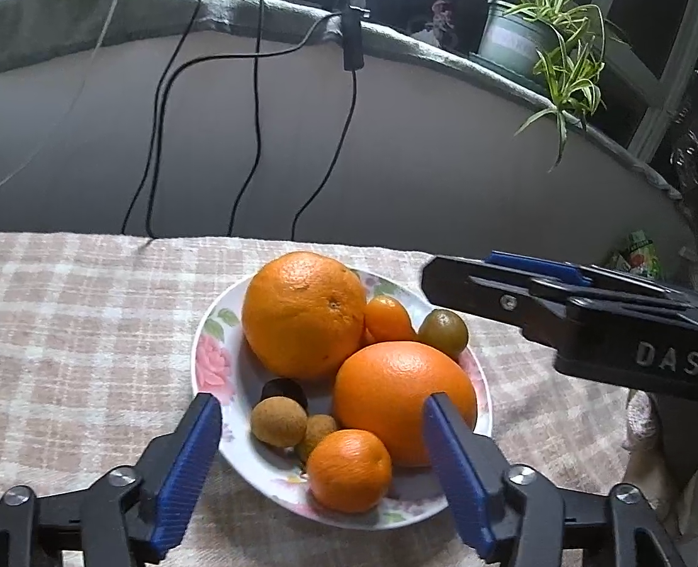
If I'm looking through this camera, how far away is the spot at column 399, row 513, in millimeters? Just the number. 156
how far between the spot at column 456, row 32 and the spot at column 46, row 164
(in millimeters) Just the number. 1082
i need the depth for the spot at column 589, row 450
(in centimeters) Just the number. 25.2
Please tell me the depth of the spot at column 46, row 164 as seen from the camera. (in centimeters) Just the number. 32.5
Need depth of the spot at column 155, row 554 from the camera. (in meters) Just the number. 0.056
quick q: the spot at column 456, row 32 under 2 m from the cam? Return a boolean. true
